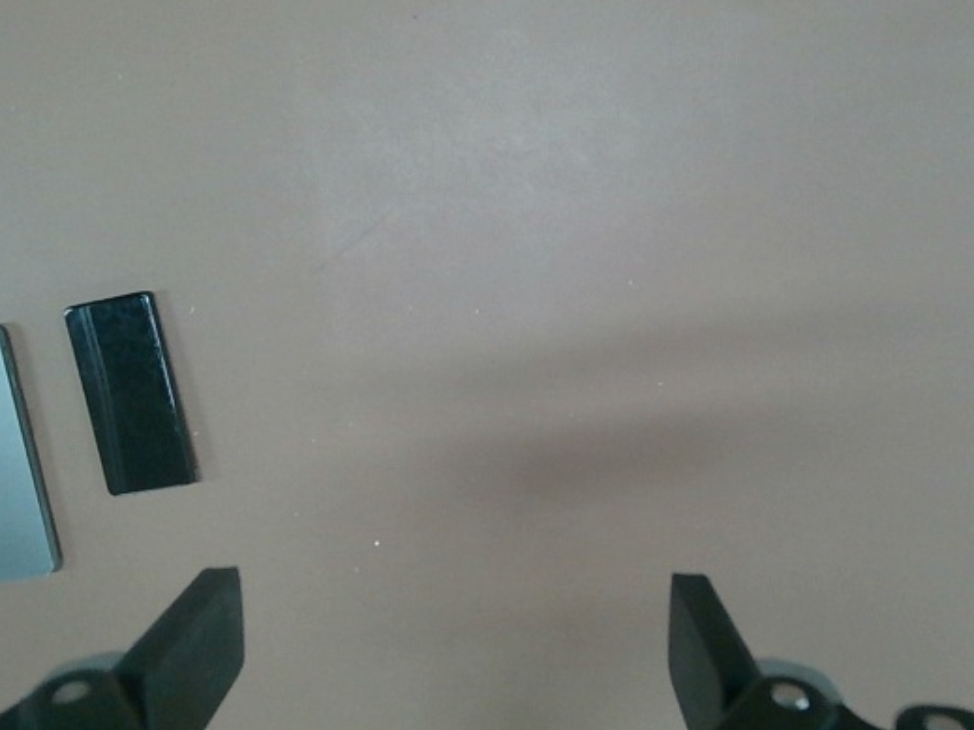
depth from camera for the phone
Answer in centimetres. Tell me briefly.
I'd say 57.7 cm.

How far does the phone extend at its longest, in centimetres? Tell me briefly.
About 15.7 cm.

